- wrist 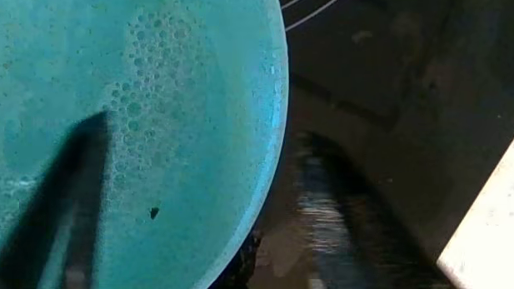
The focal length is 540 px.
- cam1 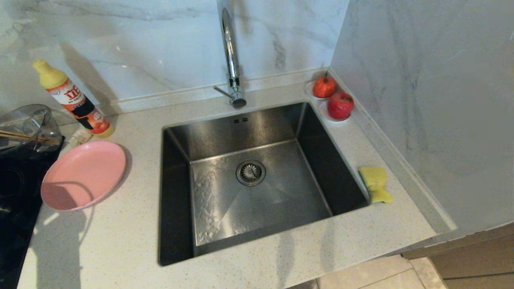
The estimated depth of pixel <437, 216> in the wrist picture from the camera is 0.18 m.
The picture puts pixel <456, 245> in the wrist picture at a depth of 0.19 m.
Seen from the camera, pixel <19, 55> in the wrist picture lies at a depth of 0.13 m.
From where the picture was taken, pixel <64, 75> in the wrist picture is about 0.14 m away.
